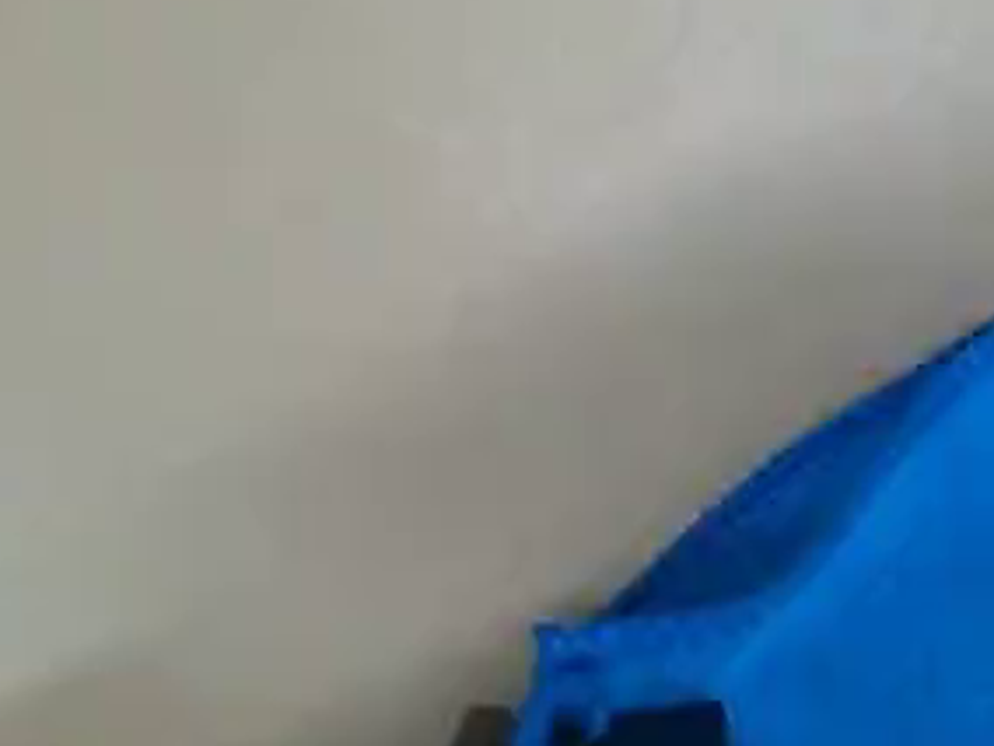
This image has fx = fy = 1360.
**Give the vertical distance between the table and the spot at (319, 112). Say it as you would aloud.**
Zero millimetres

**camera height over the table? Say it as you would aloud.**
Two hundred forty-three millimetres

